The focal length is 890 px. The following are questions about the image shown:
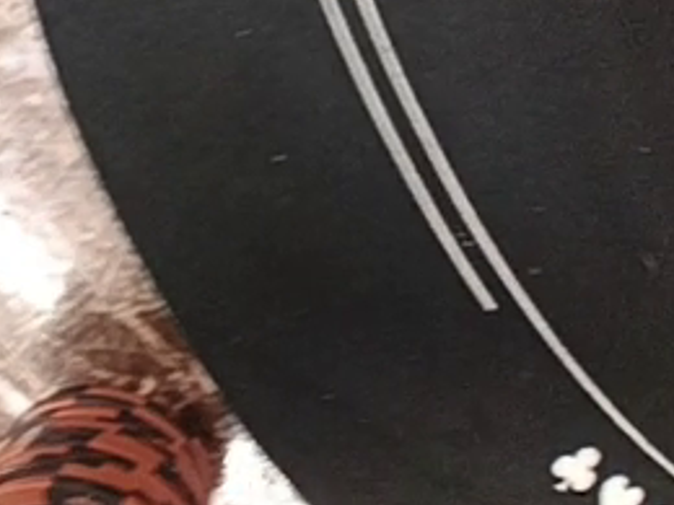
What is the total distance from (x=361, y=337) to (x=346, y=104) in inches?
1.50

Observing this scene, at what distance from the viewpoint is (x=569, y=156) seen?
0.14m

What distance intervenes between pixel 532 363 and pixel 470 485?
24 millimetres

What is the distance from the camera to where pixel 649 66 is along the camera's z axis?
14.0 centimetres

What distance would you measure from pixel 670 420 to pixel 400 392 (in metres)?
0.05

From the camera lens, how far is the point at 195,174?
14.0 cm

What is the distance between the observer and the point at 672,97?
0.14m

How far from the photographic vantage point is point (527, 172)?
5.62 inches

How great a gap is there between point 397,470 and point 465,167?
0.174ft

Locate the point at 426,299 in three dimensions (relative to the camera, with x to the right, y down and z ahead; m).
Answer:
(0.015, 0.008, 0.146)

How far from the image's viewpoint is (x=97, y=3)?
133 mm

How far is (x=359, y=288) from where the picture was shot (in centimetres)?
14.5

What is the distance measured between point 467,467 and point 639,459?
3.2cm

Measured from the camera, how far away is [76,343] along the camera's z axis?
0.15 meters

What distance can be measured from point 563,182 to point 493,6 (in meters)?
0.03

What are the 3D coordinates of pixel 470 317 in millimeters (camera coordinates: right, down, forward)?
(22, 11, 147)

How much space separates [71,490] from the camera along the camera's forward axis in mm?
113

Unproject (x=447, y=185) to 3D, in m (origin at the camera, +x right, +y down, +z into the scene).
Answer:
(0.018, -0.011, 0.142)
